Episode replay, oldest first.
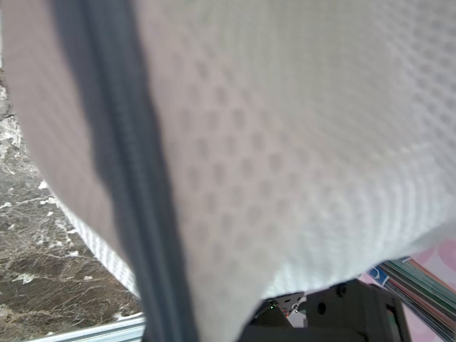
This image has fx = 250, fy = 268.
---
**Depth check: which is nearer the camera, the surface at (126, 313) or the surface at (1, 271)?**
The surface at (1, 271)

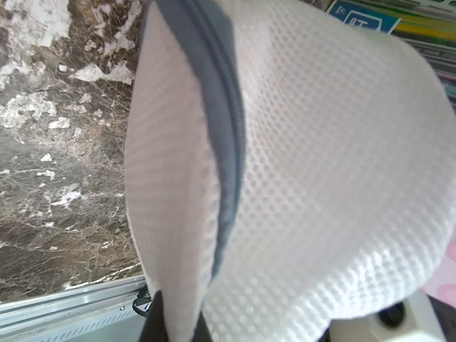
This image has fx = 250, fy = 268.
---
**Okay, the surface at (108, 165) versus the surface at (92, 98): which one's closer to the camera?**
The surface at (92, 98)

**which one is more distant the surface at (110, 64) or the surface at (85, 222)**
The surface at (85, 222)

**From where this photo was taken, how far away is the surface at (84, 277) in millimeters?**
302 mm

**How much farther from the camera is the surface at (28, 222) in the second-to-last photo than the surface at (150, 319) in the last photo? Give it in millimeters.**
101 mm

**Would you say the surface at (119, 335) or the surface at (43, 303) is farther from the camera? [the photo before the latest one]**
The surface at (119, 335)

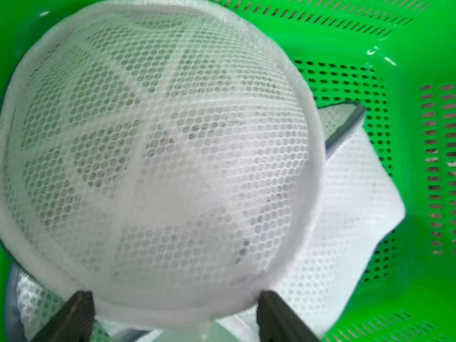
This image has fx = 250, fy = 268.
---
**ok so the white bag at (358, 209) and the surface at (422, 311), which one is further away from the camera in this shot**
The surface at (422, 311)

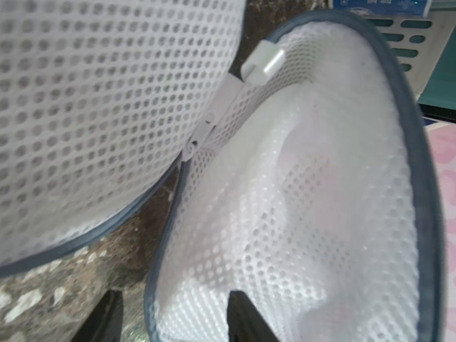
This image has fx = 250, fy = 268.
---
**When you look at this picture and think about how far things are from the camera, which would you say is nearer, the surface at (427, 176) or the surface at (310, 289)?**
The surface at (427, 176)

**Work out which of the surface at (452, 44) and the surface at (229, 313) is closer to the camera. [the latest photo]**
The surface at (229, 313)

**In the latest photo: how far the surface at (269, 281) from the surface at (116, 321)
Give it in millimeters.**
72 mm

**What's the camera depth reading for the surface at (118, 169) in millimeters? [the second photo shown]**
231 mm

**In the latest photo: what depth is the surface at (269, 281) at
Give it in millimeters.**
122 mm

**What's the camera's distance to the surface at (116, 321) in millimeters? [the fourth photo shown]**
71 mm

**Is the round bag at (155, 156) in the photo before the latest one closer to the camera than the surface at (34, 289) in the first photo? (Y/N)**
Y

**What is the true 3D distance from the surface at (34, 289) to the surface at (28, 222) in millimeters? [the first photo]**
77 mm

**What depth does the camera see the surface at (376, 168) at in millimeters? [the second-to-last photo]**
153 mm

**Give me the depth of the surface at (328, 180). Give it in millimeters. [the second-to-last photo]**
134 mm

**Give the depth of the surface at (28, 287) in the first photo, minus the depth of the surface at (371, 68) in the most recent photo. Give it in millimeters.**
88 mm

